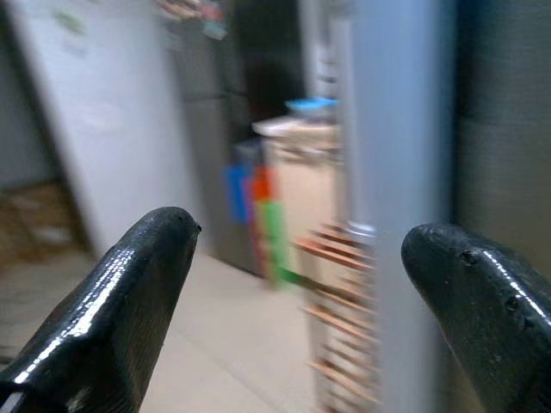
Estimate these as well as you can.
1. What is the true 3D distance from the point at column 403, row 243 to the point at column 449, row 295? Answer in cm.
2.6 cm.
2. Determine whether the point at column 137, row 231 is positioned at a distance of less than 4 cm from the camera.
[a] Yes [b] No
b
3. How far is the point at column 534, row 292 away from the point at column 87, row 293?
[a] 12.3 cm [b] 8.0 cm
b
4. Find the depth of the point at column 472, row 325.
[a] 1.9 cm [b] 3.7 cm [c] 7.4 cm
c
